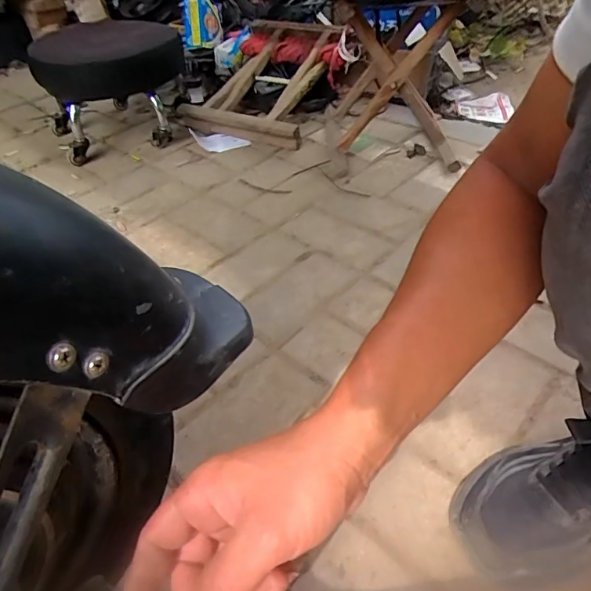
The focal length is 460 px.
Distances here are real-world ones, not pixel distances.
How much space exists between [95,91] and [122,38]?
0.136m

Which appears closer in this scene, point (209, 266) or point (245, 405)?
point (245, 405)

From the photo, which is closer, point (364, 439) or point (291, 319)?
point (364, 439)

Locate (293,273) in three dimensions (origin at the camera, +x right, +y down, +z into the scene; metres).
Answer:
(-0.003, -0.034, 0.739)

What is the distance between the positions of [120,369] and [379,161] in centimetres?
87.4

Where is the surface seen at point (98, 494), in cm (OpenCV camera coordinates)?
(-12.5, 12.6, 29.4)

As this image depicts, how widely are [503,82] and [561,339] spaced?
4.420 ft

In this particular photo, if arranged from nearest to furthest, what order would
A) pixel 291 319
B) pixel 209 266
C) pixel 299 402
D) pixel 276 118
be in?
pixel 299 402 → pixel 291 319 → pixel 209 266 → pixel 276 118

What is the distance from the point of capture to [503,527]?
39.8cm

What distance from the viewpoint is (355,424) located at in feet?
0.796

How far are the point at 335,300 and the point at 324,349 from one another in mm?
97

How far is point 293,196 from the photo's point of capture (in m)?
0.898

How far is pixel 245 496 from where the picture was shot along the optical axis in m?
0.221

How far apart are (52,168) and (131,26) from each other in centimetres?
37.5

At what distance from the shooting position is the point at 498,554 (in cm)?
39.4

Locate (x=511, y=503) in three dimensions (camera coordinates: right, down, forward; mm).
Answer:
(189, 182, 406)

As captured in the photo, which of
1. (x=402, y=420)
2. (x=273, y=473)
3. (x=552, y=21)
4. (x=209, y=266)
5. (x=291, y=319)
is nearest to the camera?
(x=273, y=473)

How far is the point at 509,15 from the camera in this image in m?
1.535

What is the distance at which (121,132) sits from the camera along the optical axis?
1.175m

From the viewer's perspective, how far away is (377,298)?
0.683 meters

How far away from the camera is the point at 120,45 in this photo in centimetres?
98.5

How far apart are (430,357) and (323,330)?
37.9 cm

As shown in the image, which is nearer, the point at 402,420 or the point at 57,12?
the point at 402,420
